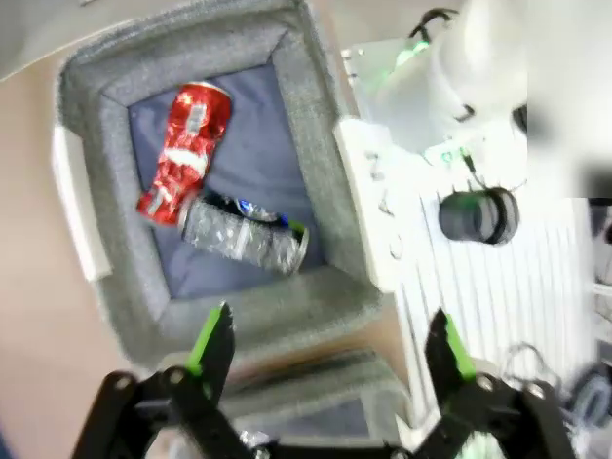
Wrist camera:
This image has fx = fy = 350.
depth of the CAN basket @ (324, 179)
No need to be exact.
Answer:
33 centimeters.
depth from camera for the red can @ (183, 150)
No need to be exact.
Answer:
30 centimeters.
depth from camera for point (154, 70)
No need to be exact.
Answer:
31 centimeters.
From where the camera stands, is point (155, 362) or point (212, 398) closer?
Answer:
Point (212, 398).
